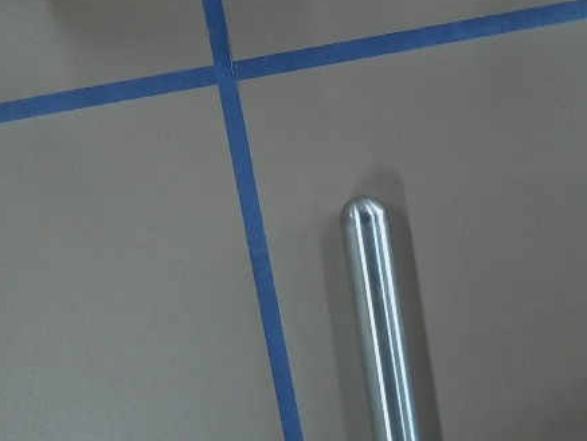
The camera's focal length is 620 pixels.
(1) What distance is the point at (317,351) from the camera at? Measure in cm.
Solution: 33.0 centimeters or so.
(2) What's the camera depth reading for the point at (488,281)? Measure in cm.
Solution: 32.0 centimeters, roughly.
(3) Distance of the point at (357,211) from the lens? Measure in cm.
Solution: Looks like 30.5 centimeters.
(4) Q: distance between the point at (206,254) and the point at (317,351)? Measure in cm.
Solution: I get 7.7 centimeters.
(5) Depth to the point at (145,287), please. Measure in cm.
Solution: Close to 33.0 centimeters.
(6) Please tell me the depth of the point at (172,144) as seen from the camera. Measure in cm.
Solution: The point at (172,144) sits about 31.9 centimeters away.
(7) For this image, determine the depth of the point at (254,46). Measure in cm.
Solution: The depth is 31.0 centimeters.
